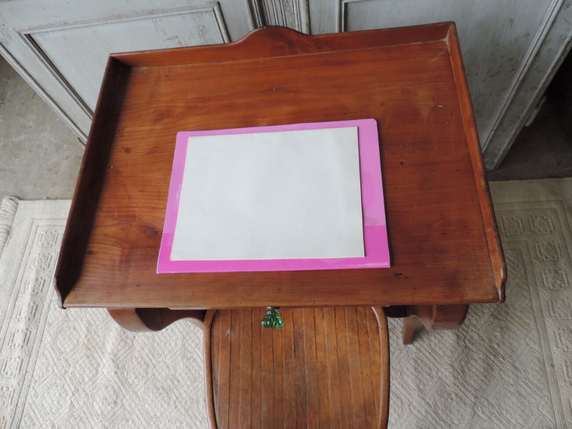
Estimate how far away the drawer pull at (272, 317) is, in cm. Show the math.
Edge pixels: (260, 322), (283, 322)
Physical span ≈ 3.4 cm
Apparent span = 283 − 260 = 23 px
Focal length ≈ 400 px
Depth = focal length × physical span / apparent span = 400 × 3.4 / 23 = 59.1 cm
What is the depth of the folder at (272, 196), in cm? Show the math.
Edge pixels: (168, 200), (383, 193)
Physical span ≈ 33.0 cm
Apparent span = √((383 − 168)² + (200 − 193)²) = 215 px
Depth = focal length × physical span / apparent span = 400 × 33.0 / 215 = 61.4 cm
